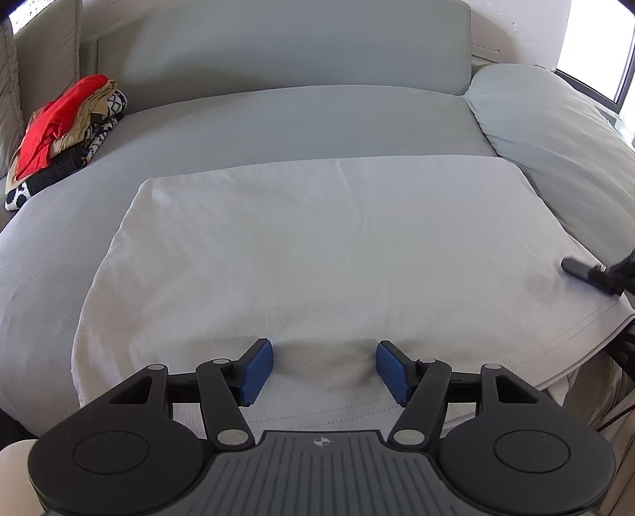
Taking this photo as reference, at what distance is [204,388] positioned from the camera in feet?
0.259

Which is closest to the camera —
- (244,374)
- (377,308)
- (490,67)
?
(244,374)

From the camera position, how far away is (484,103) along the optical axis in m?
0.439

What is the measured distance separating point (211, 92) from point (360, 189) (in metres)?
0.464

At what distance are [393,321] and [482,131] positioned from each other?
1.422 ft

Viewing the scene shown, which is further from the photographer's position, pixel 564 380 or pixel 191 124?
pixel 191 124

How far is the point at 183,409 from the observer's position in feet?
0.411

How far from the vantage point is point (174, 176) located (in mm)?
282

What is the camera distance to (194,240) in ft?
0.706

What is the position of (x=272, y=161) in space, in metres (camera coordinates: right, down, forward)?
(-0.049, -0.105, 0.314)

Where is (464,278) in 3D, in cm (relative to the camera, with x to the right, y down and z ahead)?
(9.9, 1.3, 18.6)

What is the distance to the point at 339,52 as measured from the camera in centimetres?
48.6

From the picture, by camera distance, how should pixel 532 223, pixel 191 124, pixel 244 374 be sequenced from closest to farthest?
pixel 244 374, pixel 532 223, pixel 191 124

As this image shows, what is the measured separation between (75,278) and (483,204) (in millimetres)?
369

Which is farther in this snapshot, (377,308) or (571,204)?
(571,204)

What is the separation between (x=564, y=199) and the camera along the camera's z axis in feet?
0.880

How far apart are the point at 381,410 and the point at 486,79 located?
641mm

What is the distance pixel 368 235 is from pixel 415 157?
14.6cm

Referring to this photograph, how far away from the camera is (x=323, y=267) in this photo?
0.644 feet

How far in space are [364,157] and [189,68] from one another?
0.474 meters

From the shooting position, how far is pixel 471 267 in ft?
0.632

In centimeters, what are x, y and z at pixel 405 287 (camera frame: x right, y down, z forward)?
(5.5, 1.8, 18.2)

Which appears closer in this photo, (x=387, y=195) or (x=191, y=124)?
(x=387, y=195)
